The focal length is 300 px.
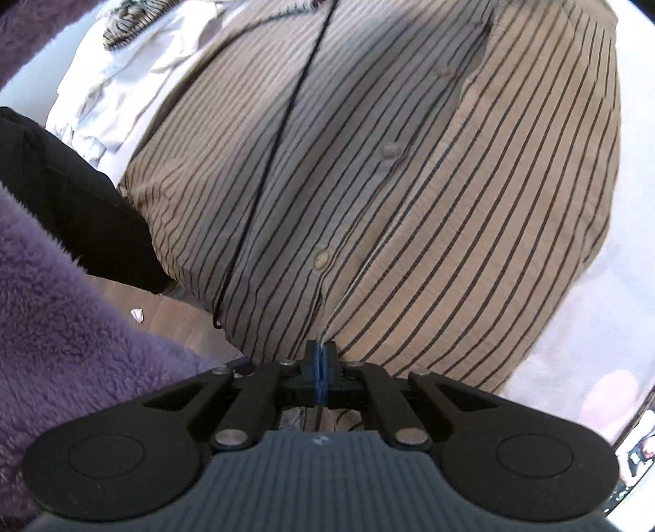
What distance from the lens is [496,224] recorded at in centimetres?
16.4

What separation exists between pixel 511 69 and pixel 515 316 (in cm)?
19.9

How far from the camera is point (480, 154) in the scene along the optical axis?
0.549 ft

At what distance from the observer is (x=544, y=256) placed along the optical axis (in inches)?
6.42

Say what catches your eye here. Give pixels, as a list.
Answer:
- purple fleece sleeve [62, 307]

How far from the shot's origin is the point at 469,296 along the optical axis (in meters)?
0.16

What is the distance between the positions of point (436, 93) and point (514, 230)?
11.0cm

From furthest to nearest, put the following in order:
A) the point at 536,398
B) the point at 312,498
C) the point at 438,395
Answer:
the point at 536,398
the point at 438,395
the point at 312,498

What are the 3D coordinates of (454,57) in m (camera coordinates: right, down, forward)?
(0.105, -0.176, 0.180)

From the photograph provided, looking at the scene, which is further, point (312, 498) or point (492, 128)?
point (492, 128)

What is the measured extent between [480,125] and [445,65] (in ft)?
0.20

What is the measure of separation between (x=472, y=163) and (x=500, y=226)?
0.04 metres

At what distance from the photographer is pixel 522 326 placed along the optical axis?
162 mm

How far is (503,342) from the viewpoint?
0.16 m

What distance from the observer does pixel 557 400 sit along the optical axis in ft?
0.52

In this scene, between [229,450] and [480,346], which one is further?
[480,346]

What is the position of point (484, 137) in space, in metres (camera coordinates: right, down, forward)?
(0.109, -0.094, 0.168)

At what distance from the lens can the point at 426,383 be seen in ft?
0.27
